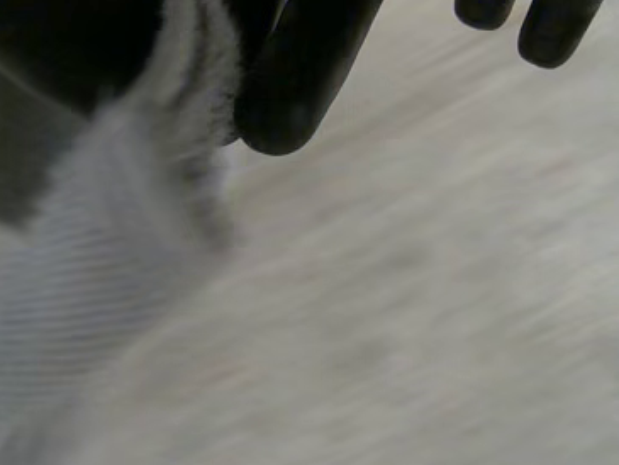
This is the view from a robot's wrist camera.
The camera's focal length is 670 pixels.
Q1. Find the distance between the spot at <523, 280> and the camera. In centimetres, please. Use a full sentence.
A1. Relative to the camera, the spot at <523, 280> sits at a depth of 55.0 centimeters.

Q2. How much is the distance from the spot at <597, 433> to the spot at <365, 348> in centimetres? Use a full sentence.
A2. Going straight from the spot at <597, 433> to the spot at <365, 348> covers 18.2 centimeters.

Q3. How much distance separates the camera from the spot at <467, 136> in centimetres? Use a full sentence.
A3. The camera sees the spot at <467, 136> at a depth of 59.9 centimeters.

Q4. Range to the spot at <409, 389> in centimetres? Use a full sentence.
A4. The distance between the lens and the spot at <409, 389> is 53.1 centimeters.

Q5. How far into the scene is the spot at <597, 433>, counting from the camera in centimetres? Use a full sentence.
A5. The range from the camera to the spot at <597, 433> is 50.4 centimeters.

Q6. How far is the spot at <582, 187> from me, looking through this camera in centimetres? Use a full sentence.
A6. The camera sees the spot at <582, 187> at a depth of 57.1 centimeters.

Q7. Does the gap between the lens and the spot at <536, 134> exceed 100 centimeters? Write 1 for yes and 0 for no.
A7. 0

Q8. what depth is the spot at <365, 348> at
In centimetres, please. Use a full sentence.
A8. The distance between the lens and the spot at <365, 348> is 54.6 centimeters.

